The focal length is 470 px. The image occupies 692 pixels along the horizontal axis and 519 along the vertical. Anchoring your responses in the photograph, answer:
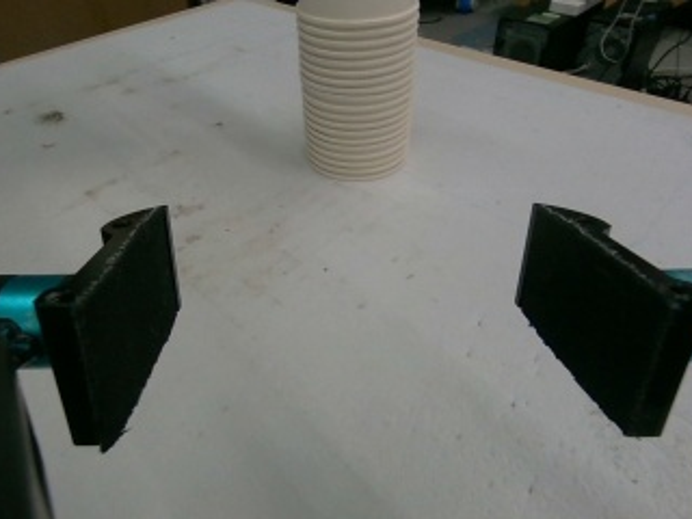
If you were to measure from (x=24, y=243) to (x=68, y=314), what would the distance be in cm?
25.6

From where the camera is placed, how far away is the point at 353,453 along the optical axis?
0.18 meters

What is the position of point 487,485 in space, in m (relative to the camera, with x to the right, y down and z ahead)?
(0.050, 0.080, 0.170)

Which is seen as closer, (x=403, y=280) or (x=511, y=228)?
(x=403, y=280)

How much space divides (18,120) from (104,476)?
361mm

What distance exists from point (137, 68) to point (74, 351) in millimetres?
492

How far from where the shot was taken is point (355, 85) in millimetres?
275

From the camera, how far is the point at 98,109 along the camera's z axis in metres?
0.41

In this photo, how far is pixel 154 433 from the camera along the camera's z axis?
18.3 centimetres

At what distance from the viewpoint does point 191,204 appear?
0.975 ft

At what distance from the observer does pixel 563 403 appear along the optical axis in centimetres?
19.4

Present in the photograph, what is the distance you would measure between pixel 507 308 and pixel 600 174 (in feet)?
0.47

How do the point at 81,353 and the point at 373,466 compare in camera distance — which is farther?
the point at 373,466

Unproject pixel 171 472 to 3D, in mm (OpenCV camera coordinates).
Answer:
(-66, 80, 171)

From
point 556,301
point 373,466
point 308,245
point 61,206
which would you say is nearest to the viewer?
point 556,301

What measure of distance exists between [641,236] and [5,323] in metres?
0.29

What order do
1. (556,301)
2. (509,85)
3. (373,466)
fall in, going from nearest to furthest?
(556,301)
(373,466)
(509,85)

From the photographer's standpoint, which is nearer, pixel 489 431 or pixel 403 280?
pixel 489 431

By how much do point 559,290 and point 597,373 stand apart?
0.062 ft

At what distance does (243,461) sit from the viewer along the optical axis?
175 millimetres

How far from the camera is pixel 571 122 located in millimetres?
368

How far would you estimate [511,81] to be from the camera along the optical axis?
0.43 meters

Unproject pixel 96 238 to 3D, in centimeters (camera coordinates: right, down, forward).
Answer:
(-15.1, -1.2, 27.2)
